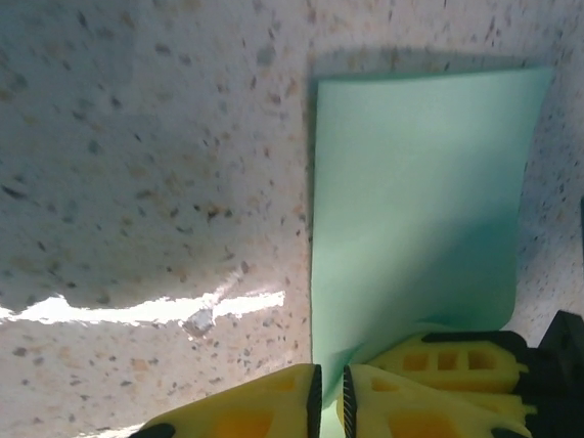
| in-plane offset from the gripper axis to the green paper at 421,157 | right by 3 centimetres, then up by 4 centimetres |
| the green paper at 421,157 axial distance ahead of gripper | 6 centimetres |
